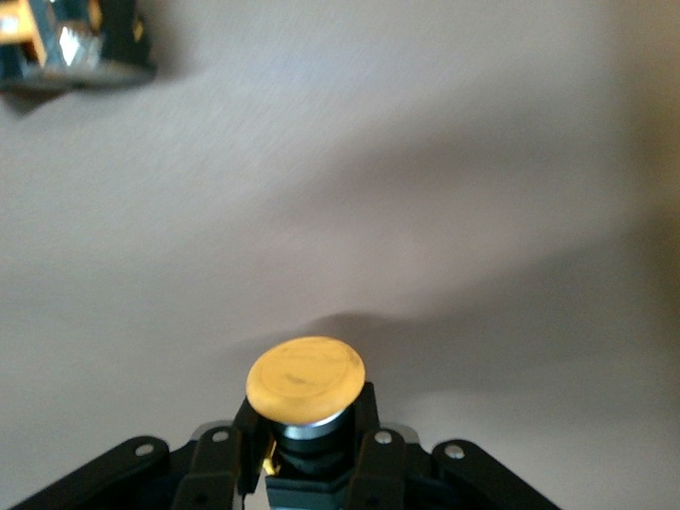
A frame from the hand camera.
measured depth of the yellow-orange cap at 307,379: 0.14 m
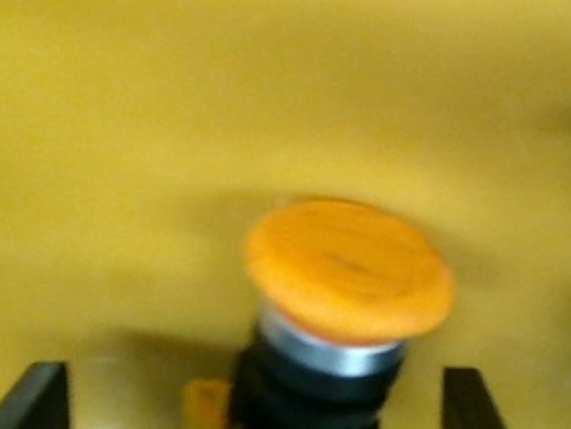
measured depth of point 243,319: 0.17 m
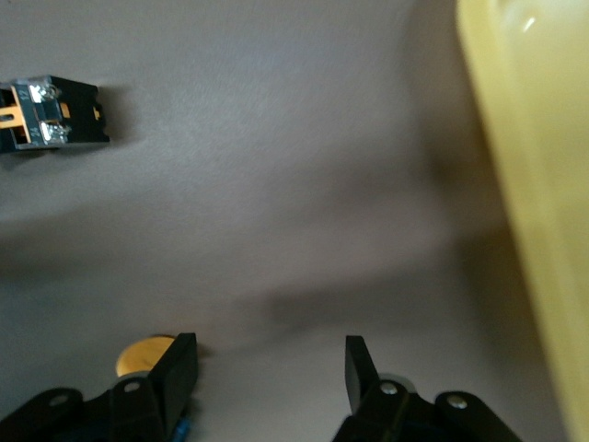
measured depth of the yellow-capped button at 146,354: 0.20 m
